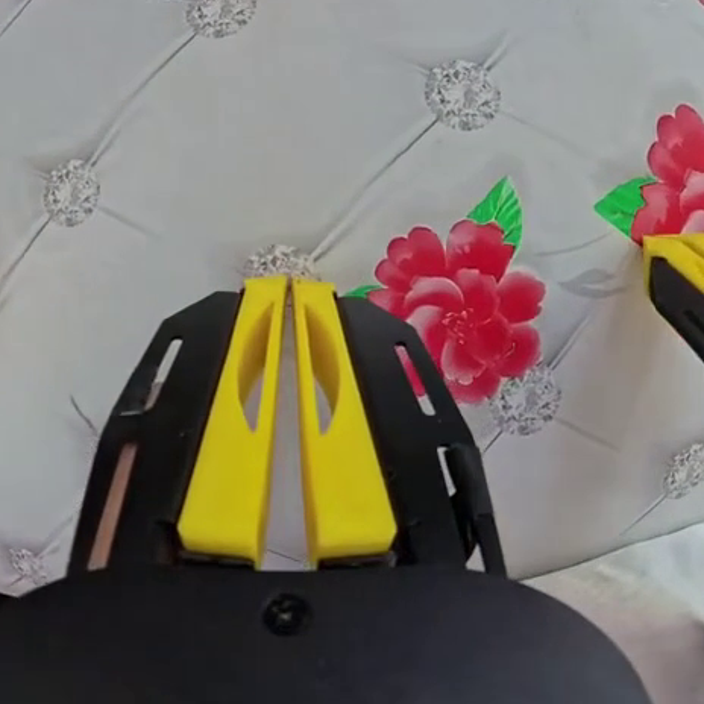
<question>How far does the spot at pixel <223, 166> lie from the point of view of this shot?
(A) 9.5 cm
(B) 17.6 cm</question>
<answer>B</answer>
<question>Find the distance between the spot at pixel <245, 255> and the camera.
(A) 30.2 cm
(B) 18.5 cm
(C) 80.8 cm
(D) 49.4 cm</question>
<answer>B</answer>
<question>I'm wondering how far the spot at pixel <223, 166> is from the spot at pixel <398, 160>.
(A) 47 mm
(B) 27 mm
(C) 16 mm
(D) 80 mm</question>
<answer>D</answer>
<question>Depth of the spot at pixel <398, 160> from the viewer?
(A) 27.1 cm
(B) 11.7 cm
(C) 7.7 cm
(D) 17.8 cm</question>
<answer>D</answer>
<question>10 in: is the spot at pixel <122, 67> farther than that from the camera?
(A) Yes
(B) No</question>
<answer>B</answer>
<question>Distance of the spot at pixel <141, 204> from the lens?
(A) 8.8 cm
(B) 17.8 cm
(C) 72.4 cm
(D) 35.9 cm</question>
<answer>B</answer>
